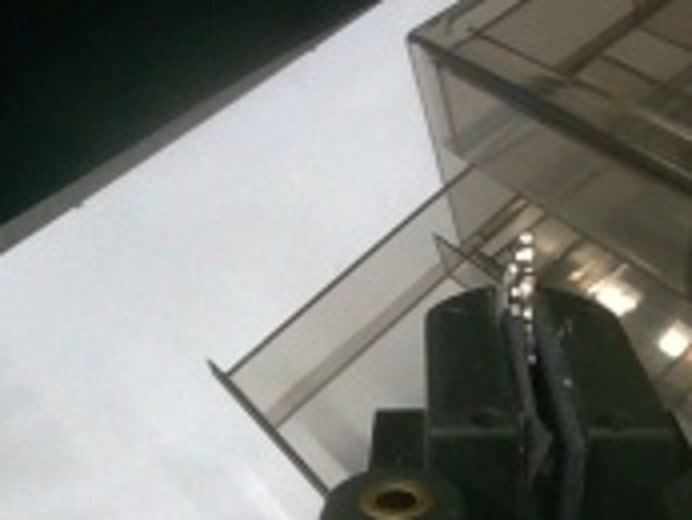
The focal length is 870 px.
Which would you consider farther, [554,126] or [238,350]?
[238,350]

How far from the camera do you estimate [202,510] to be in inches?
10.18

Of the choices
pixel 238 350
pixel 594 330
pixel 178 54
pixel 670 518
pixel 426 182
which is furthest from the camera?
pixel 178 54

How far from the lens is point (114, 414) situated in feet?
0.966

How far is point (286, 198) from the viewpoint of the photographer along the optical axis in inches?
13.64

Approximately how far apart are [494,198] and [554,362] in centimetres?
12.9

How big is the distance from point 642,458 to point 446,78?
139 mm

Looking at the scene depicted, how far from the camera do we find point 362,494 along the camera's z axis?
7.3 cm

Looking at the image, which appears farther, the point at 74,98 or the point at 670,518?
the point at 74,98

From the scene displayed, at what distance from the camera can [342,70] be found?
1.296 feet

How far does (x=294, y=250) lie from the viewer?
325 mm

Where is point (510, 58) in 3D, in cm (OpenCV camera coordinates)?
(3.6, -4.3, 18.8)

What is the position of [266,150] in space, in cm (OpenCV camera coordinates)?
(-3.2, -4.5, 37.1)

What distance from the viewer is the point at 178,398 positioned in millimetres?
292

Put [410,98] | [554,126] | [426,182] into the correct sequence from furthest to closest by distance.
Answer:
[410,98], [426,182], [554,126]

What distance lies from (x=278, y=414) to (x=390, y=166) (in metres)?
0.146

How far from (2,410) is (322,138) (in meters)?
0.160

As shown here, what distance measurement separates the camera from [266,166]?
364mm

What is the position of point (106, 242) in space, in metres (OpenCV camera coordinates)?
(-0.095, -0.007, 0.359)

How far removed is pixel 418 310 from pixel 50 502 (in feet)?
0.441

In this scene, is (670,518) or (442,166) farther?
(442,166)

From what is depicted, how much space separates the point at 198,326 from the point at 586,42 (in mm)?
164

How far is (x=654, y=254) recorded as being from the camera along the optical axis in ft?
0.561
